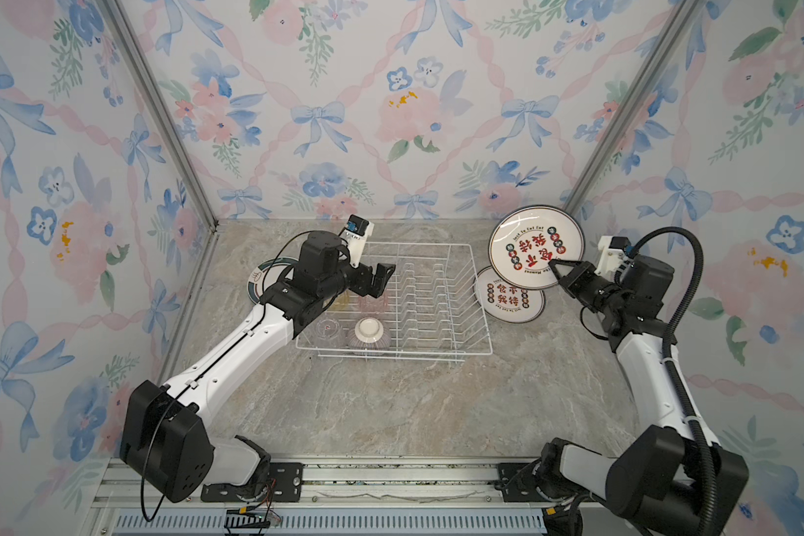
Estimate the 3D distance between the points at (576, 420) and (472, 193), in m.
0.690
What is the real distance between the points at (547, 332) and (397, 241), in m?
0.501
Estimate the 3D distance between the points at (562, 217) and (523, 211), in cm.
8.3
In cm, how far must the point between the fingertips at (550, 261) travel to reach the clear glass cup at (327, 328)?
52.3
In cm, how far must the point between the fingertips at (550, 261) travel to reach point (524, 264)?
5.4
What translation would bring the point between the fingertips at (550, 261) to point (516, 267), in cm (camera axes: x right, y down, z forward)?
-6.0, 1.4, 3.6
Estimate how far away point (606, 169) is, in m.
1.053
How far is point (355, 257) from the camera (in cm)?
68.1
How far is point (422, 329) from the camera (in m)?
0.984
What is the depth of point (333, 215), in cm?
124.9
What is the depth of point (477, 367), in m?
0.918
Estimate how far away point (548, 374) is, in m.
0.905
